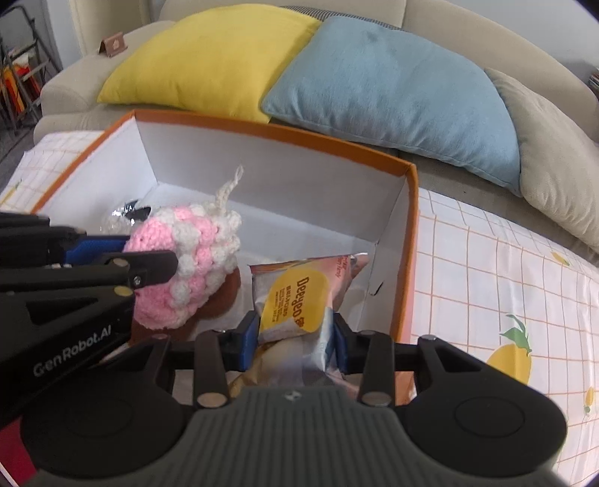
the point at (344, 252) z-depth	29.1 centimeters
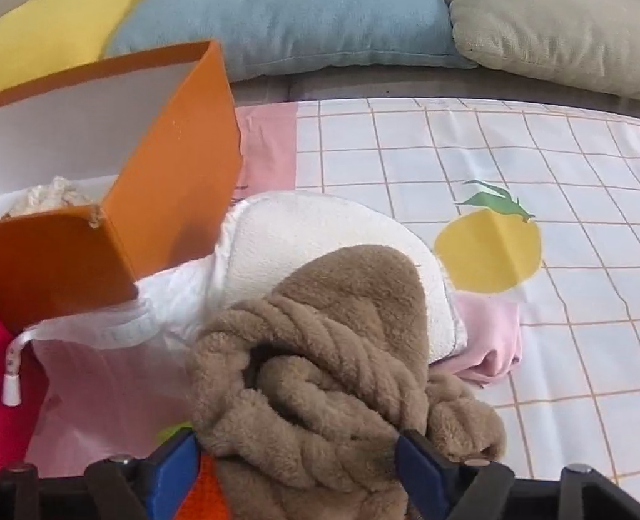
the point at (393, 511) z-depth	14.2 centimeters
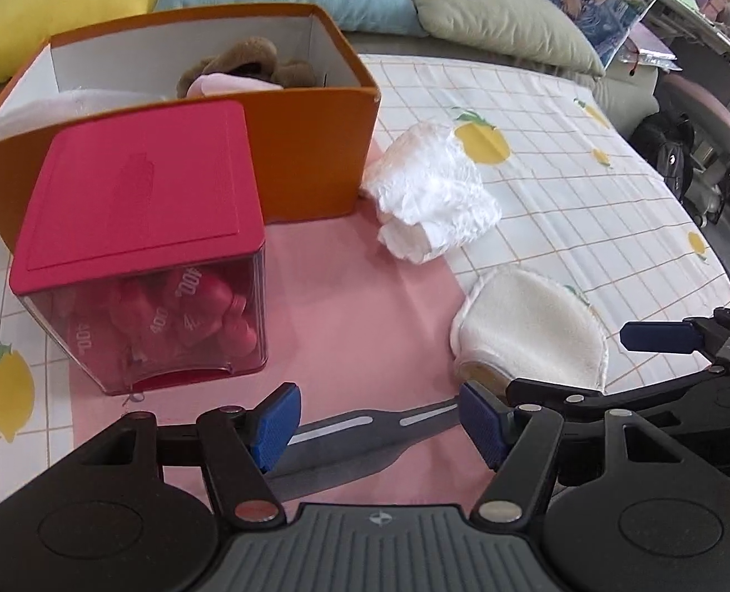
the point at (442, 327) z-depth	29.7 centimeters
